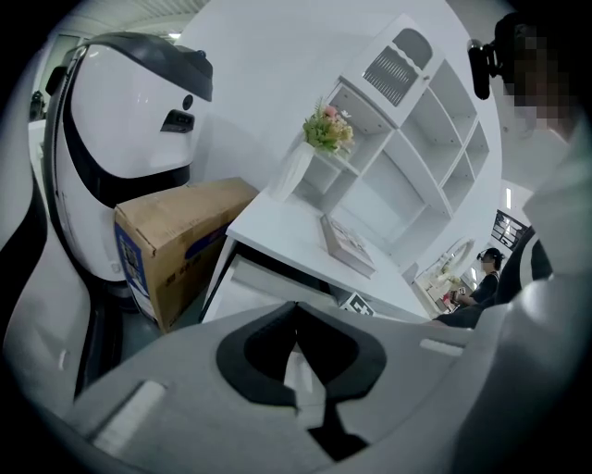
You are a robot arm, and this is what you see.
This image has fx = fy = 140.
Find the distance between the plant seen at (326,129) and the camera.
354 millimeters.

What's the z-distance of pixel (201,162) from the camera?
701 millimeters.

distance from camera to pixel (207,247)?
422 millimeters.

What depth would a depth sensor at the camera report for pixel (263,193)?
469 millimeters.

